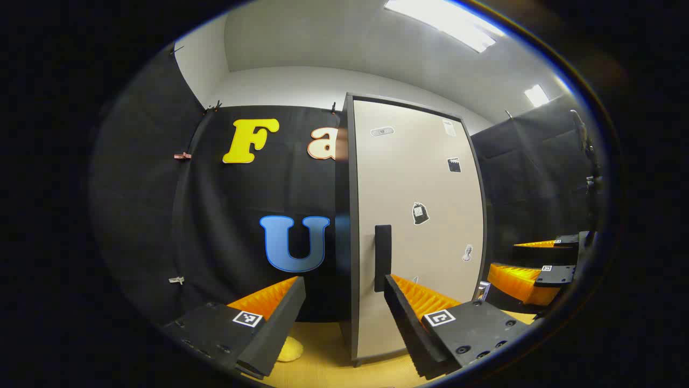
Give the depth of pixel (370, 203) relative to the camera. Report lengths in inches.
About 12.7 inches
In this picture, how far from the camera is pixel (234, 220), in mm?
About 695 millimeters
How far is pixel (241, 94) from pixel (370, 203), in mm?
About 1270 millimeters
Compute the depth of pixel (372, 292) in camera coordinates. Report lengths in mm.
About 284 millimeters
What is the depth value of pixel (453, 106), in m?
About 1.532 meters
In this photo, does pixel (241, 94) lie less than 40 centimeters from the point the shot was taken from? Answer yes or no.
No
